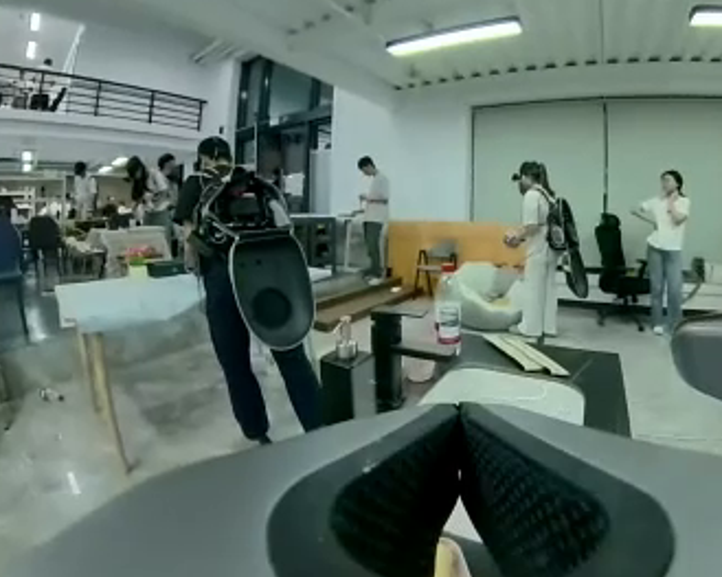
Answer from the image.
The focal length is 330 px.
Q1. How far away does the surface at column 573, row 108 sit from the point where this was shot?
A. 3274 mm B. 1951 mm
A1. A

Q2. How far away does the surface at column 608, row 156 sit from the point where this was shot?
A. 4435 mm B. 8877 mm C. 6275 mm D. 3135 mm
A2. D

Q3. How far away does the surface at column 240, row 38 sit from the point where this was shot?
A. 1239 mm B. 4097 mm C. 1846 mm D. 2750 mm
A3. D

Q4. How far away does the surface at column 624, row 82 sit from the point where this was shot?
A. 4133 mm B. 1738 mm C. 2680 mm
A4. C

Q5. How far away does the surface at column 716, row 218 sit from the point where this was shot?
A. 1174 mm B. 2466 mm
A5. B

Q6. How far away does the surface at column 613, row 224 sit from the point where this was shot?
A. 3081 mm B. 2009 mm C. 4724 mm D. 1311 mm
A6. A

